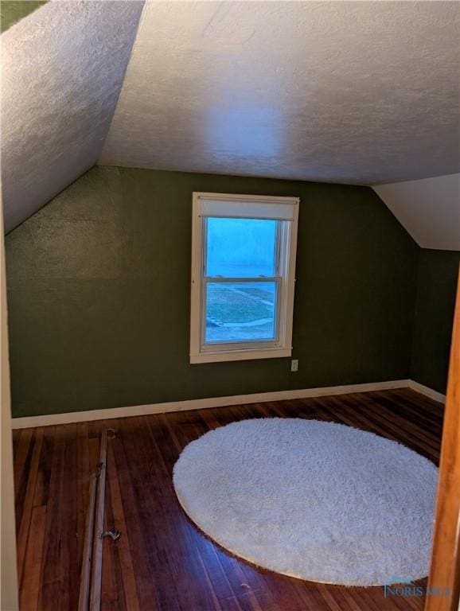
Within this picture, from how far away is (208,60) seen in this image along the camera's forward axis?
4.37 feet

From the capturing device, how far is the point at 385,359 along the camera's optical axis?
458 centimetres

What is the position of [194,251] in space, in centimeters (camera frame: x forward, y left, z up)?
(368, 31, 48)

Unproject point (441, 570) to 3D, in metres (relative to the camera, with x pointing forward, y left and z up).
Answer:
(0.72, -0.36, -0.45)

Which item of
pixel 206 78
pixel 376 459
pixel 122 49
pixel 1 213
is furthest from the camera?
pixel 376 459

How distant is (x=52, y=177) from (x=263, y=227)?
2.05m

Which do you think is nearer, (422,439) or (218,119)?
(218,119)

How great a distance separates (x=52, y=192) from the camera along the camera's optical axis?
2953mm

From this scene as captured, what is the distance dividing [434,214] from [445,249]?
0.56 meters

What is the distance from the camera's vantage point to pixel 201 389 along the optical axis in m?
3.94

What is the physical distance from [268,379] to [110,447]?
1.68m

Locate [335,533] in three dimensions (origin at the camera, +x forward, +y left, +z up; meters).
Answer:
(2.30, -0.58, -1.25)

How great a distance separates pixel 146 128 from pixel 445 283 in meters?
3.41

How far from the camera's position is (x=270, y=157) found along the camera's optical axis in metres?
2.88

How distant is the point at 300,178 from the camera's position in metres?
3.81

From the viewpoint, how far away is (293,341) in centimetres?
421

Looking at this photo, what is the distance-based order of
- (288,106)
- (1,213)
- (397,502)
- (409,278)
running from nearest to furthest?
(1,213), (288,106), (397,502), (409,278)

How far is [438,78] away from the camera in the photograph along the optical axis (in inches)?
57.0

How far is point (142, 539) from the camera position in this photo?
2223mm

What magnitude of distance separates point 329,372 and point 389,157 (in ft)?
7.65

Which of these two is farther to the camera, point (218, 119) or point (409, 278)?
point (409, 278)

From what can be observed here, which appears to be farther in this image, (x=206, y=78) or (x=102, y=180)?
(x=102, y=180)

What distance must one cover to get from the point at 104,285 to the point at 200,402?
1392 mm
